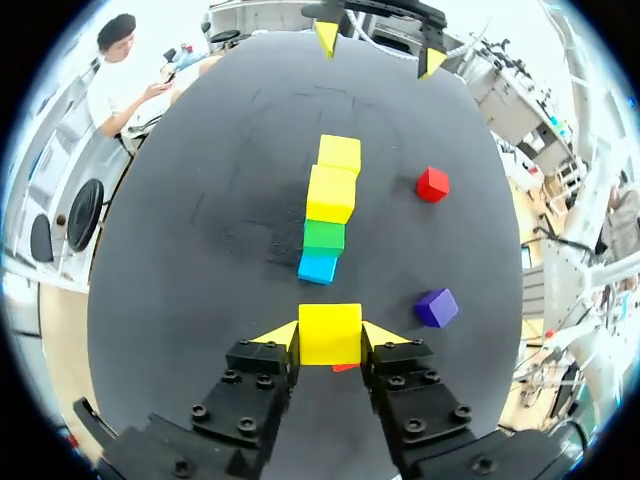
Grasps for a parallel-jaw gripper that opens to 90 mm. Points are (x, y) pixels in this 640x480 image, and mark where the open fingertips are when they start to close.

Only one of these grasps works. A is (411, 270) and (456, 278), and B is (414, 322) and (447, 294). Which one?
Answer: B

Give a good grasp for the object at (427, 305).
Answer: [[410, 281], [437, 343]]

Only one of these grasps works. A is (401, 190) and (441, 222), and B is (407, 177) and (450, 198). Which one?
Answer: B

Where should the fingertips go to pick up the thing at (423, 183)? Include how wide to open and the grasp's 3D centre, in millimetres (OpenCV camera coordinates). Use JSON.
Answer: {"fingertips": [[424, 167], [433, 212]], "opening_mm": 69, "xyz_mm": [129, -73, 246]}

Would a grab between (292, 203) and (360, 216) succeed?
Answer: Yes

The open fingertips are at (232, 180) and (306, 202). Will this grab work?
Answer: No

